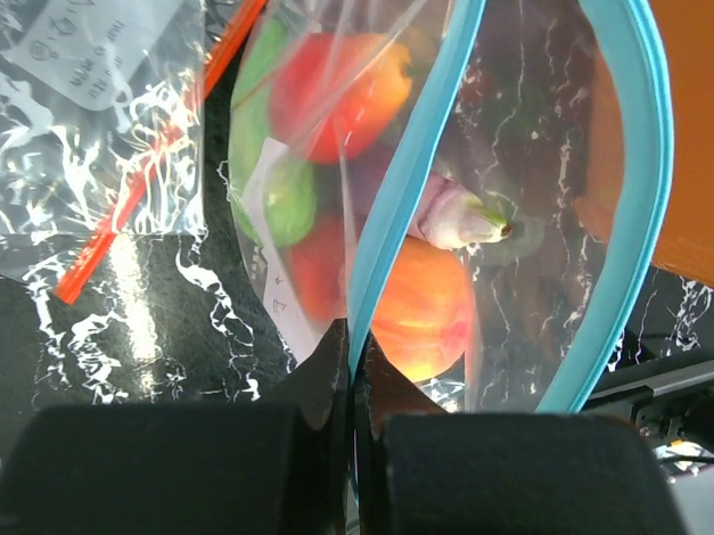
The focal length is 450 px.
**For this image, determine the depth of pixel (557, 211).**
15.4 inches

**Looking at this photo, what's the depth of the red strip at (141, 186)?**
11.3 inches

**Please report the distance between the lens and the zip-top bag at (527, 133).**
14.5 inches

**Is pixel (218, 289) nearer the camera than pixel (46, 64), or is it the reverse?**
pixel (46, 64)

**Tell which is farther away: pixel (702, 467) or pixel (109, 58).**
pixel (702, 467)

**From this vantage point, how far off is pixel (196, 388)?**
13.3 inches

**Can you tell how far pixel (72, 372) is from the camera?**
12.1 inches

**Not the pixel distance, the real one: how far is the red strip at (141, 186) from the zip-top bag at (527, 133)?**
11.7 inches

